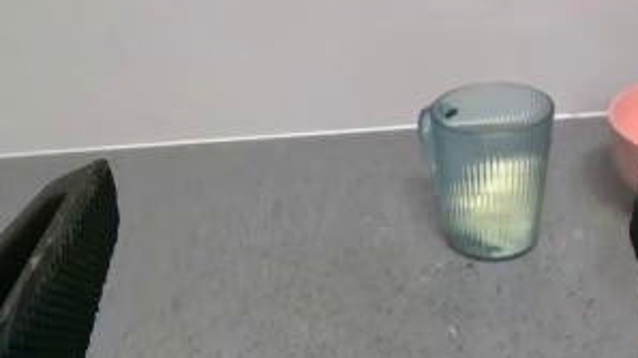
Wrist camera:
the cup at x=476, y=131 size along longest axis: 128 millimetres.
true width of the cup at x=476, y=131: 78 millimetres.
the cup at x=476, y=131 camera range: 451 millimetres.
